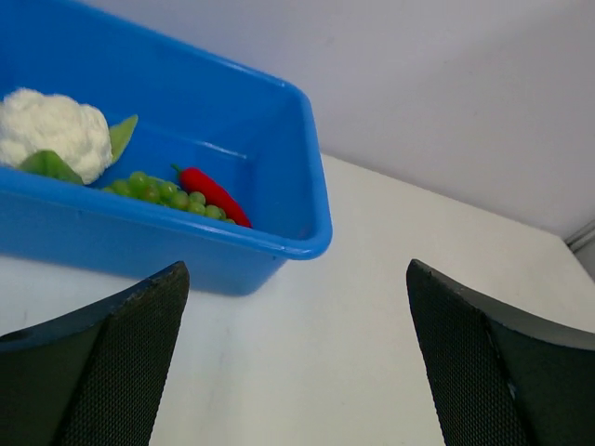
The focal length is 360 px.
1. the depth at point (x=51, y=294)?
30.7cm.
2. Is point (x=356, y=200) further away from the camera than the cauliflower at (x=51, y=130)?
Yes.
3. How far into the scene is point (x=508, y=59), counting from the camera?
56.6cm.
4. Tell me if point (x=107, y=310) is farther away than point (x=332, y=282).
No.
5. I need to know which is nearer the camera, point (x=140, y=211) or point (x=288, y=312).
Point (x=140, y=211).
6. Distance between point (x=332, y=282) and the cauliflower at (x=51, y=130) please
33.7cm.
